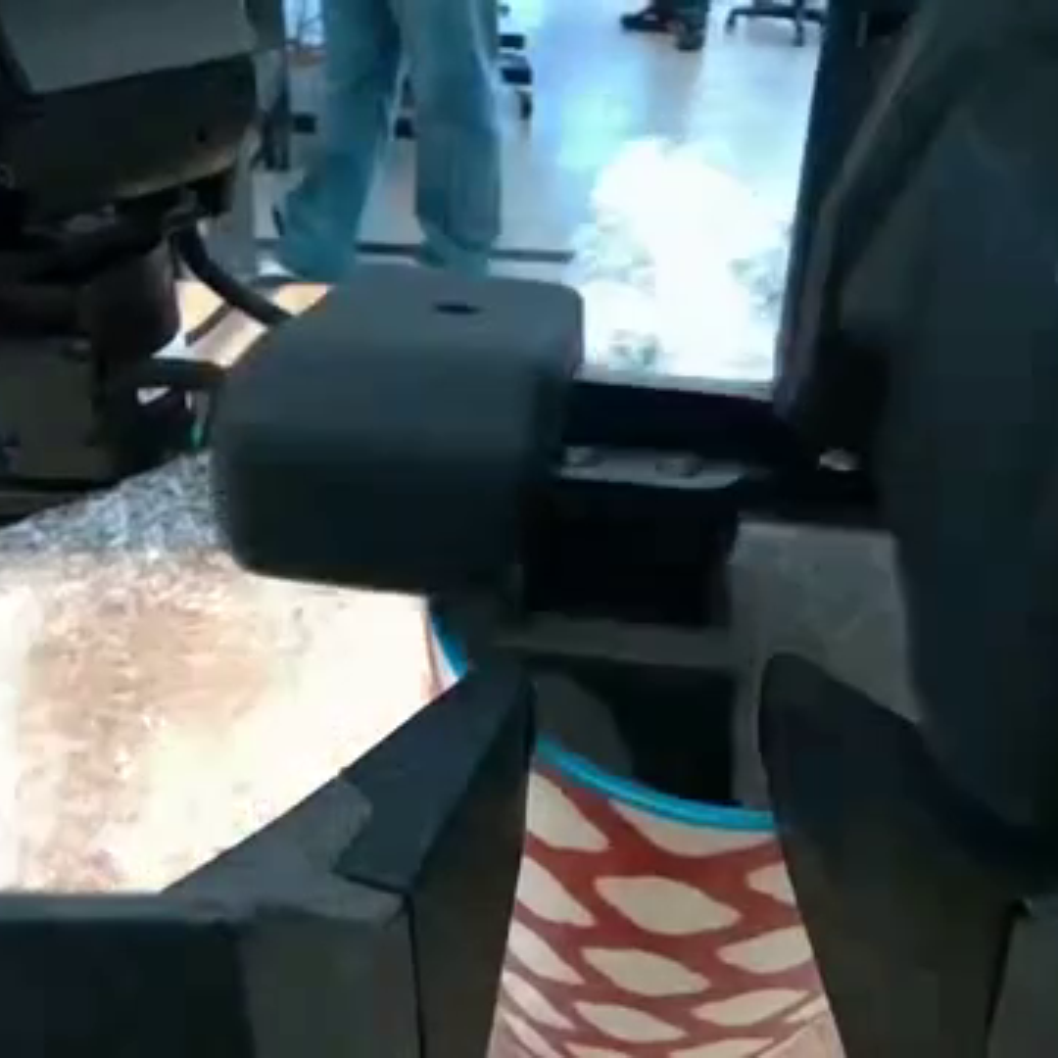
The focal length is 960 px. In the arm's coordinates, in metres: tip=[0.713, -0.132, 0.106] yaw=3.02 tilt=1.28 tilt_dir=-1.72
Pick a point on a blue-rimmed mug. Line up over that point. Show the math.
Blue-rimmed mug: pixel (633, 880)
Spot straight below the gripper: below the image
Offset right in the image ≈ -0.001 m
Offset up in the image ≈ -0.007 m, after correcting for the viewing angle (in raw pixels, the point is above the landing spot)
Image right, in the arm's axes = (cos(yaw), sin(yaw)) = (cos(3.02), sin(3.02)) = (-0.993, 0.121)
Image up, in the arm's axes = (-sin(yaw), cos(yaw)) = (-0.121, -0.993)
Move = offset right × image right + offset up × image up = -0.001 × (-0.993, 0.121) + (-0.007) × (-0.121, -0.993) = (0.002, 0.007) m
Goal = tip + move = (0.713, -0.132) + (0.002, 0.007) = (0.715, -0.125) m
Length of the move = √(0.002² + 0.007²) = 0.007 m
Already lined up (within 0.02 m)? 0.007 < 0.02, so yes
